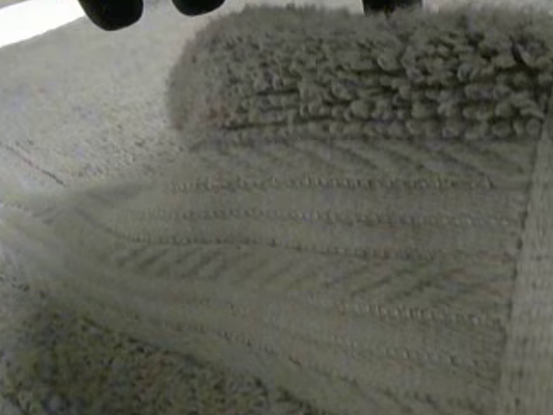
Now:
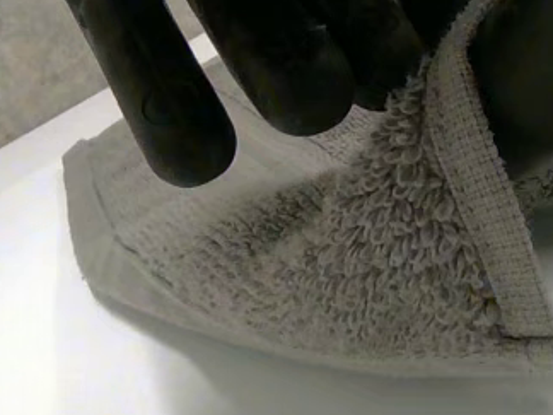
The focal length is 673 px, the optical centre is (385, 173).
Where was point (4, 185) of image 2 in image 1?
out of view
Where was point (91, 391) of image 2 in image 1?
out of view
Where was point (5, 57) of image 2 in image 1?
out of view
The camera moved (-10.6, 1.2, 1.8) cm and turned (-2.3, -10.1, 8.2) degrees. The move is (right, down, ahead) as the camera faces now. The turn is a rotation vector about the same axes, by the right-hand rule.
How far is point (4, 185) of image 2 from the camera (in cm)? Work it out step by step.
In image 1: out of view, so can't triangulate
Depth ≈ 49.1 cm
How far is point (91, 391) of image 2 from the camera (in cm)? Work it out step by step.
In image 1: out of view, so can't triangulate
Depth ≈ 24.1 cm
